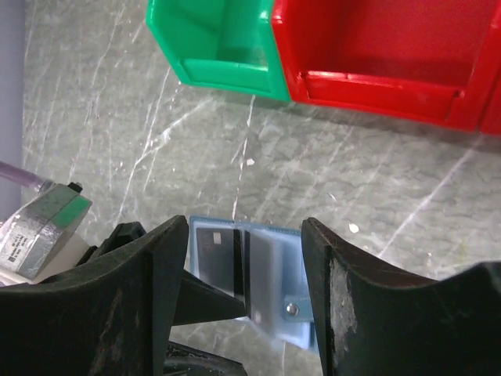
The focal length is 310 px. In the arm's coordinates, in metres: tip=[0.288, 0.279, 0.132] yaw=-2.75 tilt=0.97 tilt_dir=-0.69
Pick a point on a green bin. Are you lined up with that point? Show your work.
Green bin: at (218, 45)
Where the gripper would land if lowered straight down: (338, 199)
Gap right in the picture ≈ -0.120 m
Gap up in the picture ≈ 0.146 m
Picture right, in the arm's axes = (cos(yaw), sin(yaw)) = (cos(-2.75), sin(-2.75)) = (-0.924, -0.382)
Picture up, in the arm's axes = (-sin(yaw), cos(yaw)) = (0.382, -0.924)
Move = gap right * picture right + gap up * picture up = -0.120 * (-0.924, -0.382) + 0.146 * (0.382, -0.924) = (0.167, -0.089) m
Target = tip + move = (0.288, 0.279) + (0.167, -0.089) = (0.455, 0.190) m
Distance to move = sqrt(0.167^2 + (-0.089)^2) = 0.189 m
Lined up (within 0.02 m)? 0.189 >= 0.02, so no
